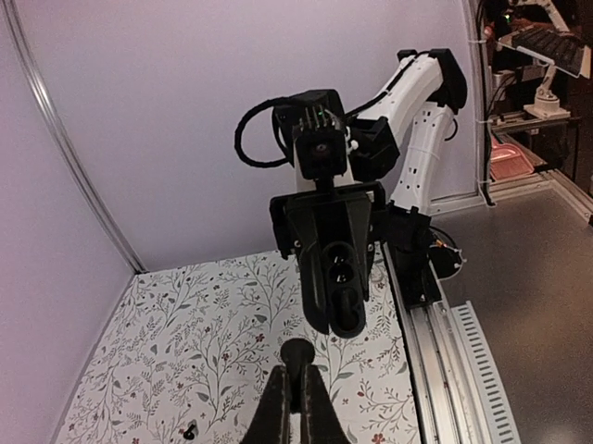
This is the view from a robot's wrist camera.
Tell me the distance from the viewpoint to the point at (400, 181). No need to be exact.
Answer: 0.52 m
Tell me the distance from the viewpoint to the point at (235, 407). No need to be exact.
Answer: 0.45 m
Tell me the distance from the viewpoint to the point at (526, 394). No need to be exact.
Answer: 0.32 m
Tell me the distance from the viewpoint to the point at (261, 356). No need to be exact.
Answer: 0.53 m
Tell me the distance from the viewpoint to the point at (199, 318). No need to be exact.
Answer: 0.65 m
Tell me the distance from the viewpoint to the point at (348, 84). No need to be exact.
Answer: 0.61 m
